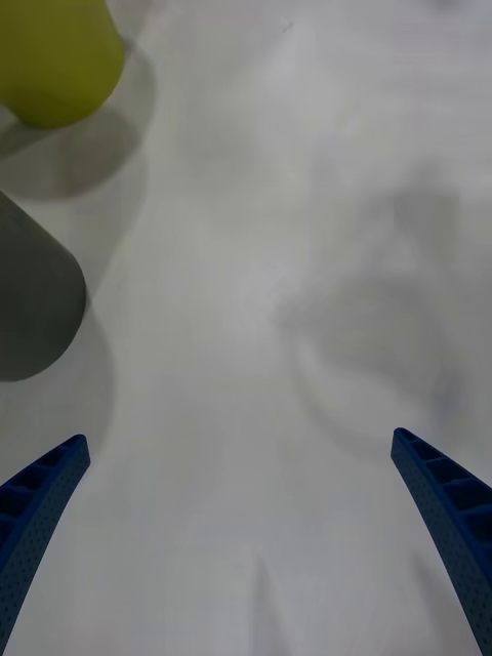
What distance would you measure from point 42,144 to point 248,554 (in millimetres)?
479

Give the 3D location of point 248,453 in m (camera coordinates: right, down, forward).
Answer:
(0.003, 0.103, 0.335)

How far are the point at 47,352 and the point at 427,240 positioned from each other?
355mm

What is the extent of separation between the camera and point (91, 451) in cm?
36.2

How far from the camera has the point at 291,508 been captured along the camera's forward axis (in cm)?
31.9

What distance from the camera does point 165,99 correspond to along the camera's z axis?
0.438m

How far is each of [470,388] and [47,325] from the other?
356mm

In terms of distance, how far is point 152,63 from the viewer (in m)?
0.454

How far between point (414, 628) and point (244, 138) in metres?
0.442

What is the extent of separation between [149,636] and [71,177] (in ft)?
1.456

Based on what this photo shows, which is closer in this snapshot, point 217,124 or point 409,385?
point 409,385

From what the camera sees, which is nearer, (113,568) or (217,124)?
(113,568)

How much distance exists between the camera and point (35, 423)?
38.0cm

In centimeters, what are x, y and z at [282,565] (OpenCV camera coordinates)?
(2.9, 18.3, 31.1)

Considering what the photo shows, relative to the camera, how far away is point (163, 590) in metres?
0.323

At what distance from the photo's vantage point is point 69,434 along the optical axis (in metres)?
0.371

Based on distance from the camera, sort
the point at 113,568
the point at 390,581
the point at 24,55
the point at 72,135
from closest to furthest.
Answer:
the point at 390,581, the point at 113,568, the point at 24,55, the point at 72,135

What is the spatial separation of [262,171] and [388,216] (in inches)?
5.05

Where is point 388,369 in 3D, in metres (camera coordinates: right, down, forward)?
(0.118, 0.032, 0.328)

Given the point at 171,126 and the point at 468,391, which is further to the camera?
the point at 171,126

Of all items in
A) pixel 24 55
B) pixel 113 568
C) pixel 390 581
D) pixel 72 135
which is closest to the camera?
pixel 390 581

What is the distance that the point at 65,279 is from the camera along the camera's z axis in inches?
14.46

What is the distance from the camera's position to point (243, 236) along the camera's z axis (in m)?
0.381
